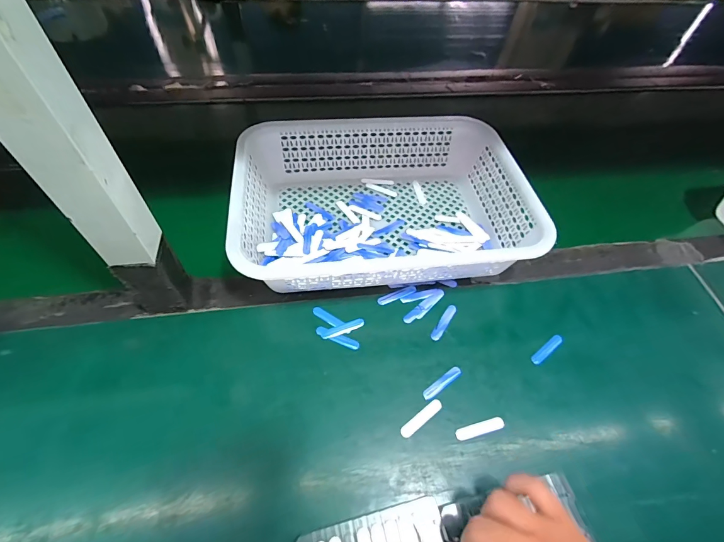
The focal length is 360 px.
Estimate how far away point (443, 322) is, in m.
0.417
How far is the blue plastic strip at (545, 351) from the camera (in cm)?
40.9
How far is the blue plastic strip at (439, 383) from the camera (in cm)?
37.8
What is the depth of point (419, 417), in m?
0.356
